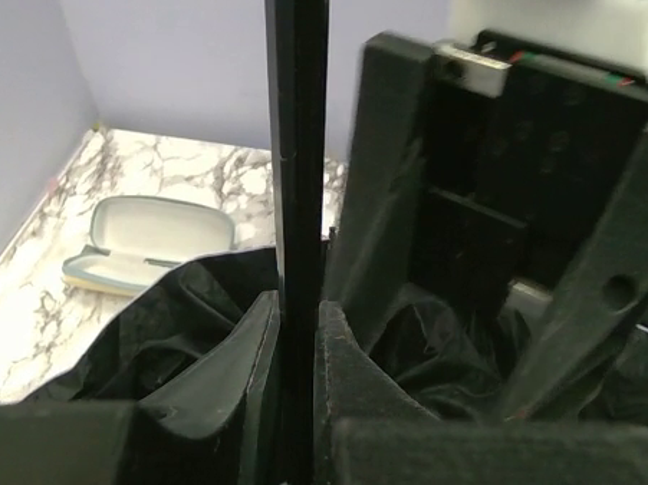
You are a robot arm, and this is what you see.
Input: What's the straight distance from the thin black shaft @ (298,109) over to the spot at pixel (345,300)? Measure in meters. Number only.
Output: 0.10
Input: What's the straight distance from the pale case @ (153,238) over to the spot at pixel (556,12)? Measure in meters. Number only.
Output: 0.62
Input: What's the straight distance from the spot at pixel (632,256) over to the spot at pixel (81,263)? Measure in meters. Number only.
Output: 0.65
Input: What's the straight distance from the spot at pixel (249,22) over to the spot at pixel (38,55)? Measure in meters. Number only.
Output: 0.28
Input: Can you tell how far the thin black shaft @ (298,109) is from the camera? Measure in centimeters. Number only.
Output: 8
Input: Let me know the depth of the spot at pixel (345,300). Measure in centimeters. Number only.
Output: 17
